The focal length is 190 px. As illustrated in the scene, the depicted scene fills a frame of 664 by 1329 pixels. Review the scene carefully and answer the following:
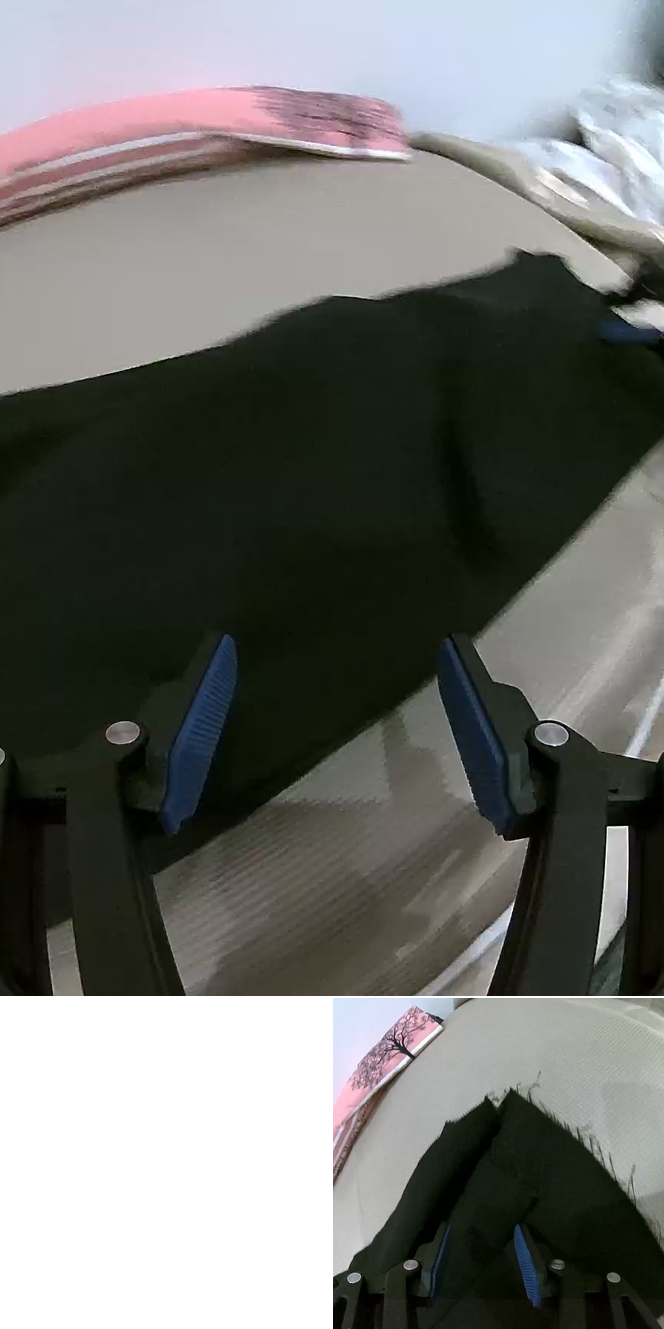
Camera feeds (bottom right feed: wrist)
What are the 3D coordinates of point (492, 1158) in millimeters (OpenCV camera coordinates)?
(-4, -3, 141)

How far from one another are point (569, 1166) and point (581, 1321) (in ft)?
0.275

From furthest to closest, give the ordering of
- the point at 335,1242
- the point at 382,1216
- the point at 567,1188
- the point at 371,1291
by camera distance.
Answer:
1. the point at 335,1242
2. the point at 382,1216
3. the point at 567,1188
4. the point at 371,1291

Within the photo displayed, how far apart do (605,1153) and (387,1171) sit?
25.2 cm

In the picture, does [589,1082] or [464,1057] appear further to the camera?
[464,1057]

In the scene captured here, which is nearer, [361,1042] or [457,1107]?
[457,1107]

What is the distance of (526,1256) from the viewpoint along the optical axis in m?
0.086

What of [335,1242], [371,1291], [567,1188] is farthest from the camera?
[335,1242]

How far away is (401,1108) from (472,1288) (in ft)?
0.870

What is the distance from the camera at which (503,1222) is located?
0.120 metres

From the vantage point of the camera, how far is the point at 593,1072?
0.119 m

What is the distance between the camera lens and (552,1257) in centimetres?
8.0

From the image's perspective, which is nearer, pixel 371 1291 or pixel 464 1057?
pixel 371 1291

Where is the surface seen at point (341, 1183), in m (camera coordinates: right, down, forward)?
(-0.381, 0.041, 0.362)

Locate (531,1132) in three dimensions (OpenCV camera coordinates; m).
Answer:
(0.022, -0.021, 0.131)

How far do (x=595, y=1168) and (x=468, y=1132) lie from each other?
0.092 meters

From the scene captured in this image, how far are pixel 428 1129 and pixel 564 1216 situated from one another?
168mm

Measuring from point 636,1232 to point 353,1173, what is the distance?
44.2 cm

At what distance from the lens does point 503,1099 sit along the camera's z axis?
15.5 cm

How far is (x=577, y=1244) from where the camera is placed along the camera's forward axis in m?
0.093

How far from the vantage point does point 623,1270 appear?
7.4cm

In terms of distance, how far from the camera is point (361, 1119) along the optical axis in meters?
0.343

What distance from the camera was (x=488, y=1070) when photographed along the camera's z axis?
0.591 ft
